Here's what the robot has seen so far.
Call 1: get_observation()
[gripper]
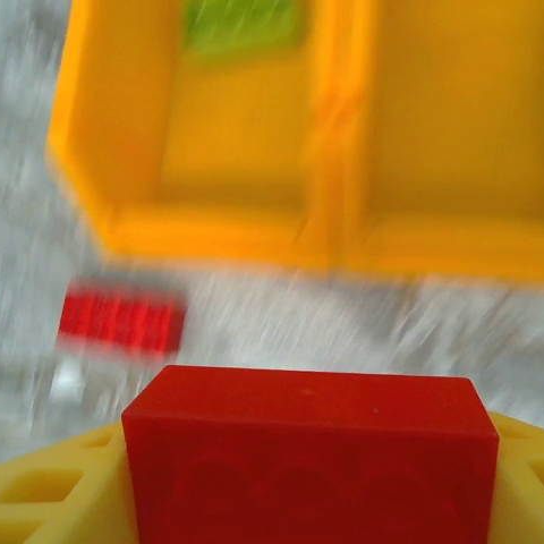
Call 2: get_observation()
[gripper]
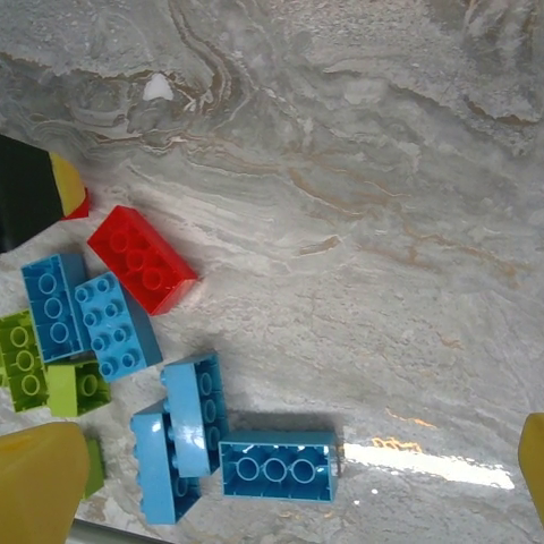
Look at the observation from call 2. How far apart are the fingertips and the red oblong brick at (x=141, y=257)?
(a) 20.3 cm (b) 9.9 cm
a
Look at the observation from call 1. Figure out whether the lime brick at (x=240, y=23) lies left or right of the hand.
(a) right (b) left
b
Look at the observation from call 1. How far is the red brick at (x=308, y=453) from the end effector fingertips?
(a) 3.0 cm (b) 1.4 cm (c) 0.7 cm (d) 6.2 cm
a
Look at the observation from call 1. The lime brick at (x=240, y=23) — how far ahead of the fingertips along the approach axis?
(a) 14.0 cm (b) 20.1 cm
b
